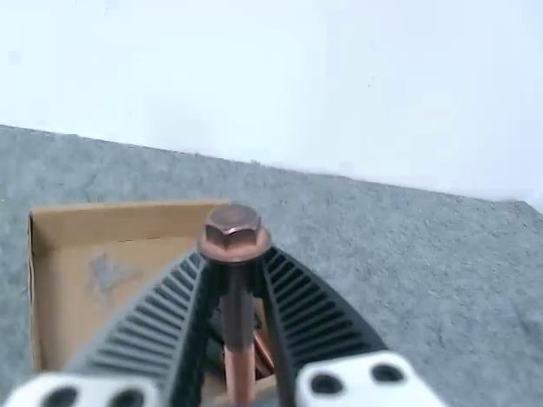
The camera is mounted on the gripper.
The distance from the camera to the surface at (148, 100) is 42.7 centimetres.
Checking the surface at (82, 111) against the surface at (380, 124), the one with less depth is the surface at (82, 111).
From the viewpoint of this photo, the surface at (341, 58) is 42.3 centimetres away.
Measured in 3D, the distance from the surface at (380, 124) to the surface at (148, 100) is 28.1 centimetres.
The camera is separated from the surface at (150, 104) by 43.1 centimetres.
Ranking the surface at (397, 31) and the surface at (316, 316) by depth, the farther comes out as the surface at (397, 31).
